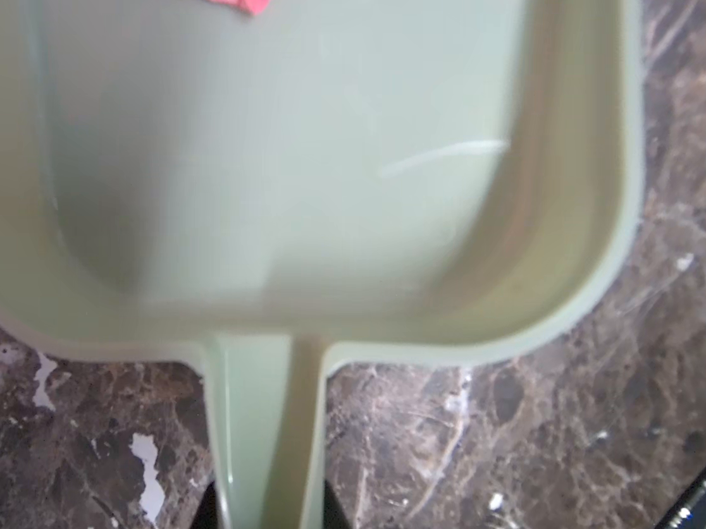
How far are the spot at x=202, y=58 and the spot at x=668, y=510 from each other in m? Reply in plain English. The distance separating the spot at x=202, y=58 and the spot at x=668, y=510 is roughly 0.170 m.
Which of the spot at x=617, y=348 and the spot at x=249, y=195 is at the front, depth-wise? Reply in plain English. Comparing how far the spot at x=617, y=348 and the spot at x=249, y=195 are from the camera, the nearer is the spot at x=249, y=195.
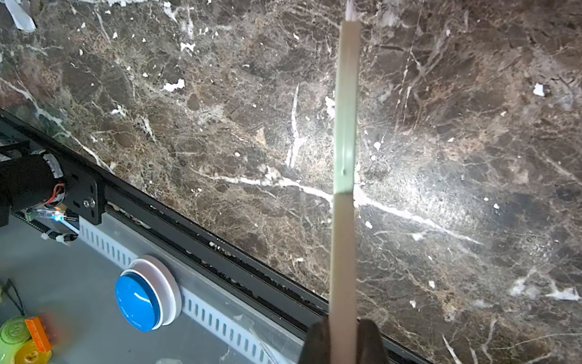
How far are the spot at x=177, y=168 and the spot at x=143, y=257 from each other in m? Reply in plain English. The distance separating the spot at x=177, y=168 and the spot at x=143, y=257 is roughly 0.135 m.
Which of the spot at x=143, y=257 and the spot at x=409, y=168 is at the front, depth-wise? Reply in plain English. Comparing how far the spot at x=143, y=257 and the spot at x=409, y=168 are from the camera, the nearer is the spot at x=409, y=168.
